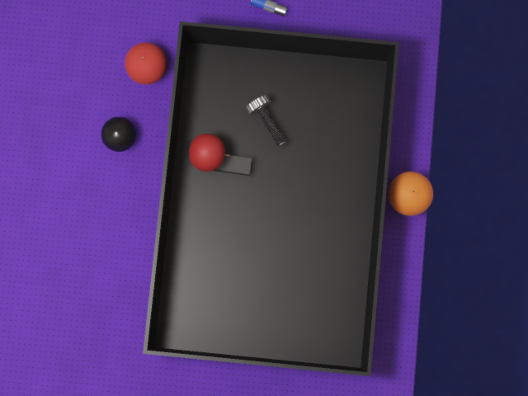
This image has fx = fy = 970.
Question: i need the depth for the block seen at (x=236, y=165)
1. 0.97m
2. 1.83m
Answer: 2

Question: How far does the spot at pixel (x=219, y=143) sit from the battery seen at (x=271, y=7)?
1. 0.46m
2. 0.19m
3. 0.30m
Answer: 3

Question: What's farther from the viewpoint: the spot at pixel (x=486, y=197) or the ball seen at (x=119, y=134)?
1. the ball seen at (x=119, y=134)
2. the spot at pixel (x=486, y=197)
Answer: 2

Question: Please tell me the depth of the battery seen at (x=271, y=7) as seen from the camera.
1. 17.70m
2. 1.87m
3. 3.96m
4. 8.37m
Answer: 2

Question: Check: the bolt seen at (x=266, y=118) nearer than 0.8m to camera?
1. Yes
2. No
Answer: 2

